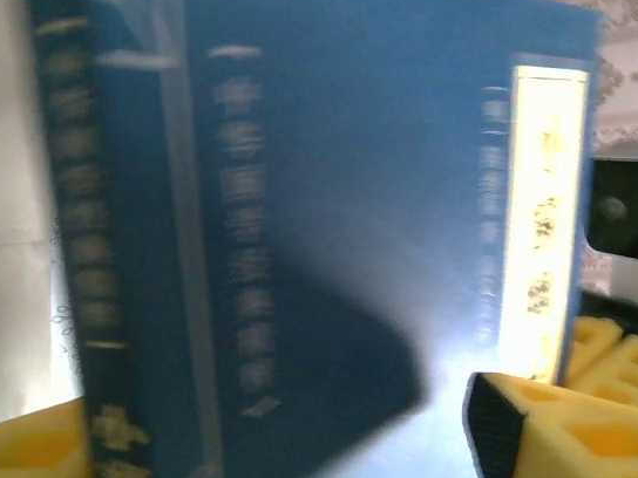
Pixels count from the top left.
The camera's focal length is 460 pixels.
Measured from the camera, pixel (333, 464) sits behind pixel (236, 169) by 2.2 cm.
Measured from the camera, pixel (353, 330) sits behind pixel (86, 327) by 2.6 cm.
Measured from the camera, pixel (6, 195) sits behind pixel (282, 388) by 11.4 cm.
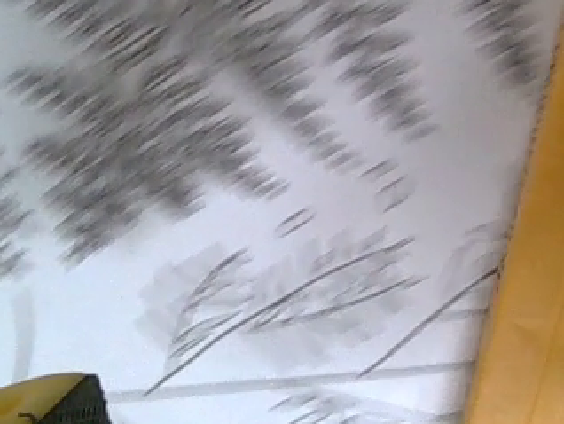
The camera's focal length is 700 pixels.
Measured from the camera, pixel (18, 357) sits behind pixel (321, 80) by 3.7 cm.
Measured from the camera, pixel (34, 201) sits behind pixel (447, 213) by 2.2 cm.
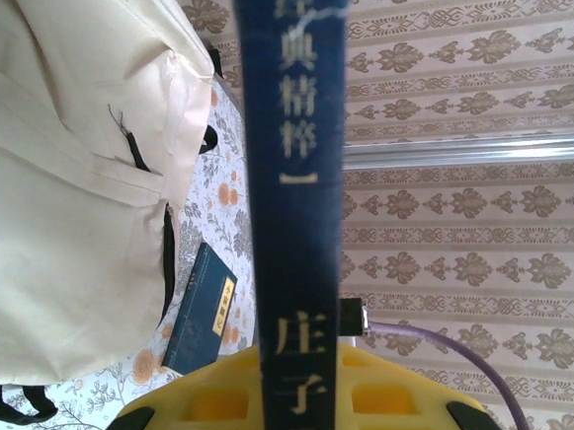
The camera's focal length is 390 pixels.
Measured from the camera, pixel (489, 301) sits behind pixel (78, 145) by 38.9 cm.
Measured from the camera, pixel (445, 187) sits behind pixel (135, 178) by 42.6 cm.
